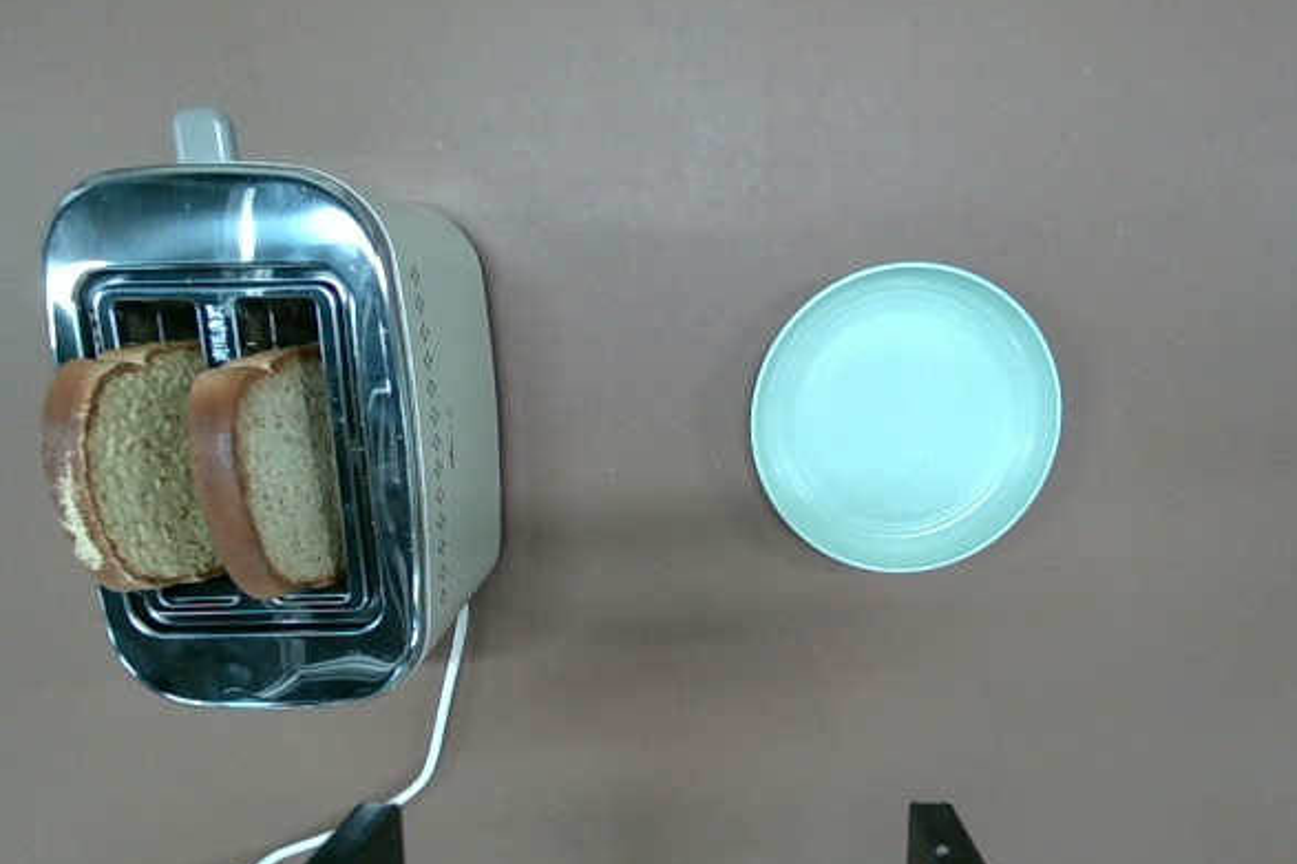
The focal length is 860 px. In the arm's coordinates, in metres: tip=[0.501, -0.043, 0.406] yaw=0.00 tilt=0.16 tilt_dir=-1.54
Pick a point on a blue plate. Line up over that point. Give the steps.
Blue plate: pixel (907, 407)
Going straight down, the gripper lands at: (695, 434)
Error right in the image ≈ 0.139 m
Error up in the image ≈ 0.017 m
Image right, in the arm's axes = (cos(yaw), sin(yaw)) = (cos(0.00), sin(0.00)) = (1.000, 0.000)
Image up, in the arm's axes = (-sin(yaw), cos(yaw)) = (0.000, 1.000)
Move = error right * image right + error up * image up = 0.139 * (1.000, 0.000) + 0.017 * (0.000, 1.000) = (0.139, 0.017) m
New position = tip + move = (0.501, -0.043) + (0.139, 0.017) = (0.640, -0.026) m
Length of the move = sqrt(0.139^2 + 0.017^2) = 0.140 m
Already lined up (within 0.02 m)? 0.140 >= 0.02, so no
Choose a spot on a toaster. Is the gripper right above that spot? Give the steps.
Toaster: pixel (224, 253)
Going straight down, the gripper lands at: (695, 434)
Error right in the image ≈ -0.195 m
Error up in the image ≈ 0.115 m
Image right, in the arm's axes = (cos(yaw), sin(yaw)) = (cos(0.00), sin(0.00)) = (1.000, 0.000)
Image up, in the arm's axes = (-sin(yaw), cos(yaw)) = (0.000, 1.000)
Move = error right * image right + error up * image up = -0.195 * (1.000, 0.000) + 0.115 * (0.000, 1.000) = (-0.195, 0.115) m
New position = tip + move = (0.501, -0.043) + (-0.195, 0.115) = (0.306, 0.072) m
Length of the move = sqrt((-0.195)^2 + 0.115^2) = 0.226 m
Lined up (within 0.02 m)? 0.226 >= 0.02, so no
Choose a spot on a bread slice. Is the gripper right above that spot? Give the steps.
Bread slice: pixel (116, 407)
Going straight down, the gripper lands at: (695, 434)
Error right in the image ≈ -0.232 m
Error up in the image ≈ 0.055 m
Image right, in the arm's axes = (cos(yaw), sin(yaw)) = (cos(0.00), sin(0.00)) = (1.000, 0.000)
Image up, in the arm's axes = (-sin(yaw), cos(yaw)) = (0.000, 1.000)
Move = error right * image right + error up * image up = -0.232 * (1.000, 0.000) + 0.055 * (0.000, 1.000) = (-0.232, 0.055) m
New position = tip + move = (0.501, -0.043) + (-0.232, 0.055) = (0.269, 0.012) m
Length of the move = sqrt((-0.232)^2 + 0.055^2) = 0.238 m
Lined up (within 0.02 m)? 0.238 >= 0.02, so no
